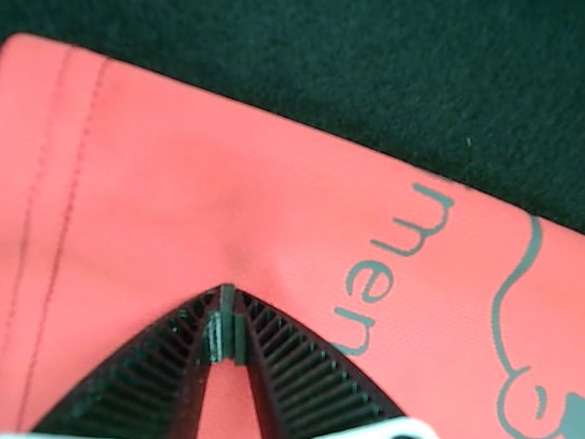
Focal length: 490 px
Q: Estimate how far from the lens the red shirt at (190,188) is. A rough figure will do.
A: 128 millimetres
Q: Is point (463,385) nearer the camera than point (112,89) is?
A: no
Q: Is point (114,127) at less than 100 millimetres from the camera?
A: no
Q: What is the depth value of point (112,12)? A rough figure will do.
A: 129 millimetres
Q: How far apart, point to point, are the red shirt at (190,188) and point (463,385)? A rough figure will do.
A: 103 millimetres
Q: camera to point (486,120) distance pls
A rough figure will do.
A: 159 millimetres
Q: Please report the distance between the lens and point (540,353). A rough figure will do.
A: 158 millimetres
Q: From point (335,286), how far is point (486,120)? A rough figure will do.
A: 74 millimetres
